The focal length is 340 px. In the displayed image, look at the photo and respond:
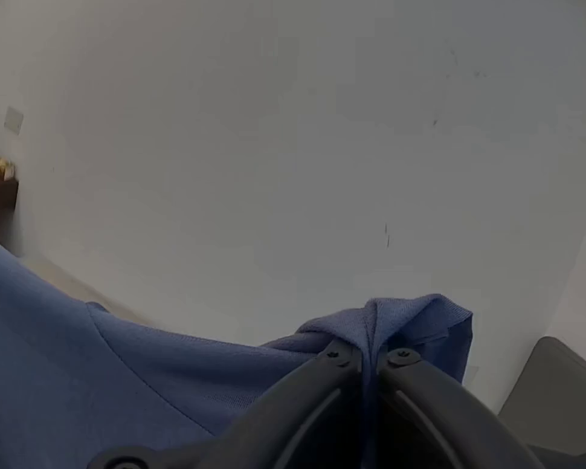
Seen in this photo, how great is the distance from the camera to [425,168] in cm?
96.3

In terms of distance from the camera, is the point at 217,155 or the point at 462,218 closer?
the point at 462,218

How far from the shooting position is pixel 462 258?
3.200ft

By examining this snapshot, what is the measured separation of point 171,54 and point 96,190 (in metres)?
0.577

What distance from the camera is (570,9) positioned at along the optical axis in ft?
2.501

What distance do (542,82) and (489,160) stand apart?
353mm

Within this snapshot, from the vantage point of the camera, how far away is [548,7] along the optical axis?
0.785m

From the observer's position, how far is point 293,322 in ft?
3.649

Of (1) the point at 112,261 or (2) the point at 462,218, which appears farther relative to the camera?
(1) the point at 112,261

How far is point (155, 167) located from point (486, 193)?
110.3cm

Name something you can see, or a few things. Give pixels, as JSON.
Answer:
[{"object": "shirt", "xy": [46, 367]}]

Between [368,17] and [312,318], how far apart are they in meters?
0.992

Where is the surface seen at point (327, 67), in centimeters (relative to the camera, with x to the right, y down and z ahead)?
(9.2, -51.9, 98.2)

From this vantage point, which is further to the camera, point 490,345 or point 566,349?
point 490,345

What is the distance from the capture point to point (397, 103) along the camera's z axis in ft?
3.127

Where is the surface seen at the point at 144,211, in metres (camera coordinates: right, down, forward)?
(-0.536, -0.067, 1.172)

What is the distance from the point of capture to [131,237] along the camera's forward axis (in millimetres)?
1198

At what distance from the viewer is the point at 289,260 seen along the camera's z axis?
1.085m
